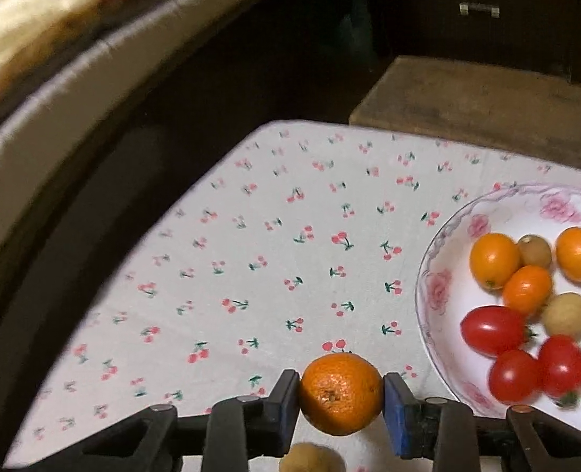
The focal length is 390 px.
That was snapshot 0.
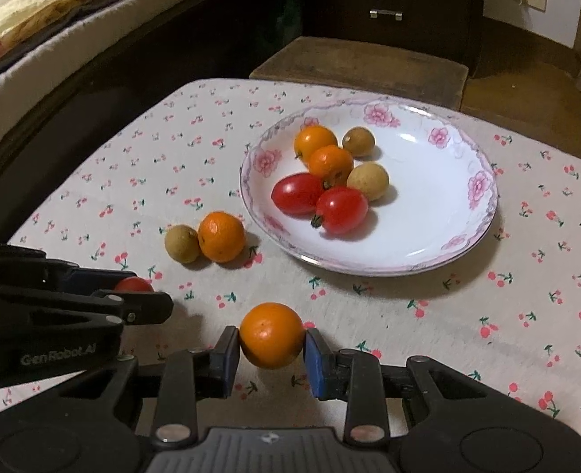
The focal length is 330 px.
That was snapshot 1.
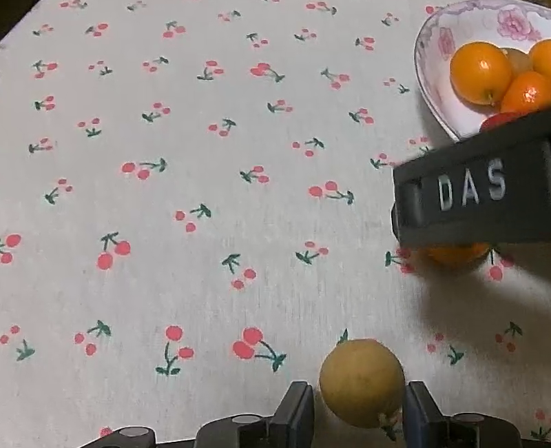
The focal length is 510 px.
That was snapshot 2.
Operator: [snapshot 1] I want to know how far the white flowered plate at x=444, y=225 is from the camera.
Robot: ~211 millimetres
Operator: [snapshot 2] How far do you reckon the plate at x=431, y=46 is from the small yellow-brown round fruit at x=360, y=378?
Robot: ~184 millimetres
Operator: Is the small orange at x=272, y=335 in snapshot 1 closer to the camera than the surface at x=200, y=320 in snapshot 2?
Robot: Yep
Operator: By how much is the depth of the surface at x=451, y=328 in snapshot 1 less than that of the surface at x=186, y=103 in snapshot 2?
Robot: 71 millimetres
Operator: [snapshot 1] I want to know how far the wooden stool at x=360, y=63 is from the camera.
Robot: ~401 millimetres
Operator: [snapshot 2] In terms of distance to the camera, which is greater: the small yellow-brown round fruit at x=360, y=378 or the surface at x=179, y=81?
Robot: The surface at x=179, y=81
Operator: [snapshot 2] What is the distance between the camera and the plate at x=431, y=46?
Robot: ~251 millimetres
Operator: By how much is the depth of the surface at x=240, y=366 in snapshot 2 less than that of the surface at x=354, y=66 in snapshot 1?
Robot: 222 millimetres
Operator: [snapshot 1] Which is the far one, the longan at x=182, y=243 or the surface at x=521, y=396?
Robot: The longan at x=182, y=243
